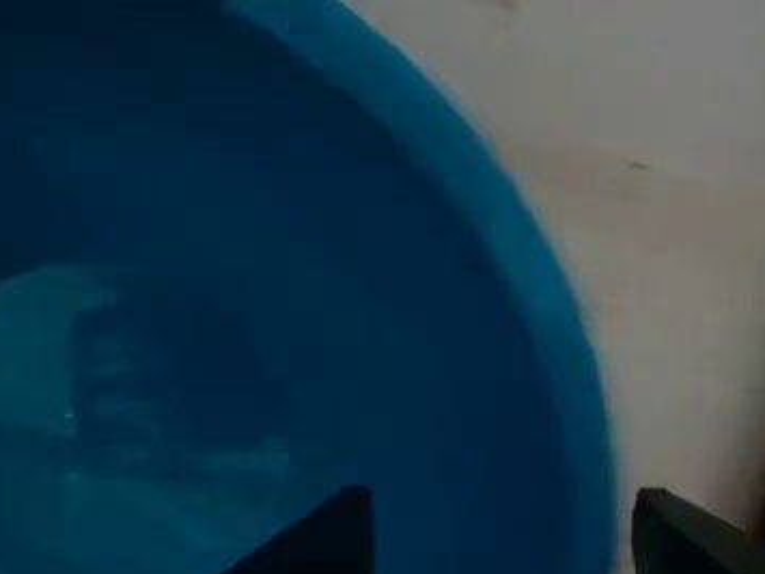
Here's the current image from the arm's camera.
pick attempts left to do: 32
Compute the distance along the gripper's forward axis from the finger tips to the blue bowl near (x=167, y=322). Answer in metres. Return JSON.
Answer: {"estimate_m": 0.044}
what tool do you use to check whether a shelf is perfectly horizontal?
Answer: a spirit level
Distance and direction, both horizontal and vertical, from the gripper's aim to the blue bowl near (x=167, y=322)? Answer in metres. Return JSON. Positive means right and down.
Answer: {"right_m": -0.065, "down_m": -0.018}
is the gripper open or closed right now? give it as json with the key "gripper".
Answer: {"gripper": "open"}
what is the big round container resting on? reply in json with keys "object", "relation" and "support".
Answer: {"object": "blue bowl", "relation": "on", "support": "pale surface"}
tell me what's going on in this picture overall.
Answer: a large blue bowl-like container fills most of the view, sitting on a pale surface with a few faint marks. two dark gripper tips poke in from the bottom edge, spread apart. the shot is dim and blurry, and there's a lighter teal patch inside the container at the lower left.
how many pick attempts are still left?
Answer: 32 pick attempts
